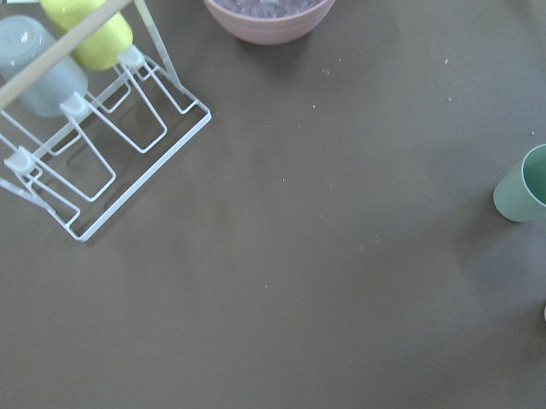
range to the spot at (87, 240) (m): 0.485
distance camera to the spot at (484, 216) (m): 0.485
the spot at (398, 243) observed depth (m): 0.477
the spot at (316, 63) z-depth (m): 0.548
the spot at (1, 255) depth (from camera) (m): 0.482
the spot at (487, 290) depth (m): 0.459
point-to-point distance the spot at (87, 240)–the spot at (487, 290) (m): 0.479
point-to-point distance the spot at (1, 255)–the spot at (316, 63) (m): 0.474
